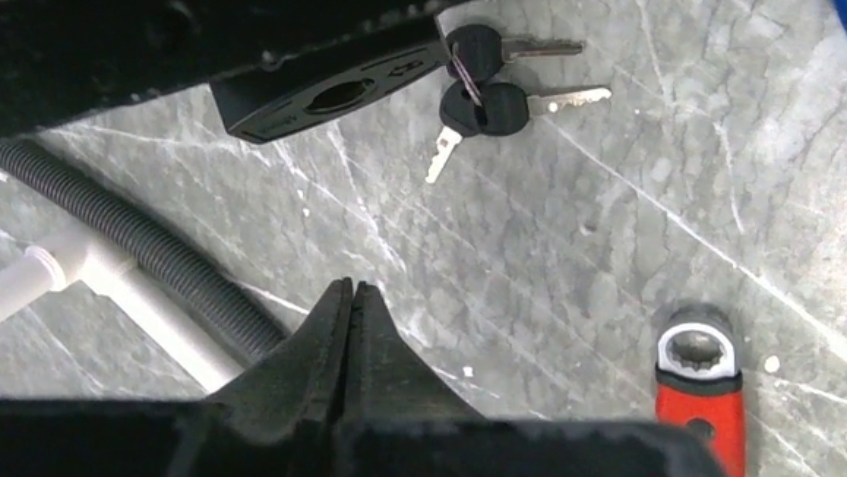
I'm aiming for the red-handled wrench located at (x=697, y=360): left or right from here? right
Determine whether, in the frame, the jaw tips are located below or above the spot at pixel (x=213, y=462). above
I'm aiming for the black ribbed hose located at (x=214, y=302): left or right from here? left
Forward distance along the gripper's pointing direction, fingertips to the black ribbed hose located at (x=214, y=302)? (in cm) 12.2
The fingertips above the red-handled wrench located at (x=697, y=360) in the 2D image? yes
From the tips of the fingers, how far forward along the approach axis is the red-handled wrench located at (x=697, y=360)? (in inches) 1.8
